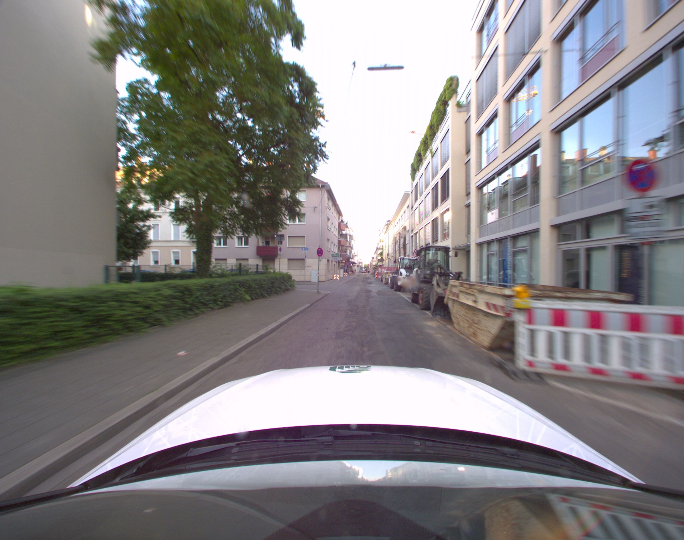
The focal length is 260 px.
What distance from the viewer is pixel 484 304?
4857mm

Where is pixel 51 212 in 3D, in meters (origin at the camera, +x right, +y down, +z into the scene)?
(-9.31, -1.73, 8.08)

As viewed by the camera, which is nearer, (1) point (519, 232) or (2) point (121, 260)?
(1) point (519, 232)

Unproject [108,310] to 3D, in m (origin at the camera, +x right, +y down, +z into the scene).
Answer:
(-4.69, 0.82, 5.04)

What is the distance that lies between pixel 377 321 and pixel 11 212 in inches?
401

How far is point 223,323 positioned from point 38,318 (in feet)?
10.3

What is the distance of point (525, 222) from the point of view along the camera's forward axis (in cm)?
1059

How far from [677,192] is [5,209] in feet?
52.6

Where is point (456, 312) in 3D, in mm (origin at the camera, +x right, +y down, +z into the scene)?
(2809, 1096, 6537)

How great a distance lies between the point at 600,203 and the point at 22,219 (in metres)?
16.1

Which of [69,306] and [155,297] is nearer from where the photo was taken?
[69,306]

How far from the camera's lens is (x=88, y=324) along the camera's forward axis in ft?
15.5

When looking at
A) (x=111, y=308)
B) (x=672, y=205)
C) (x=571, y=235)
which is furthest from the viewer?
(x=571, y=235)

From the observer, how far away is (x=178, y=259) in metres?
32.2

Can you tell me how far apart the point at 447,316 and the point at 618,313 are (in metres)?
4.67

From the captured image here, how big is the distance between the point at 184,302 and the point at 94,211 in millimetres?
6723

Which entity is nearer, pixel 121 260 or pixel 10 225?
pixel 10 225

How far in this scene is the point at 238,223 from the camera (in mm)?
16345

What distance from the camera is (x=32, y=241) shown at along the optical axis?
739 centimetres

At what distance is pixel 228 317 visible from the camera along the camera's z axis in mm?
7372

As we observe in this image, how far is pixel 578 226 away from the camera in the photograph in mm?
8190

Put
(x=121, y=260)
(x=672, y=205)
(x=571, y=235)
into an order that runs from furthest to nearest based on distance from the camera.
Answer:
1. (x=121, y=260)
2. (x=571, y=235)
3. (x=672, y=205)

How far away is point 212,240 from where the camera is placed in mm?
12974
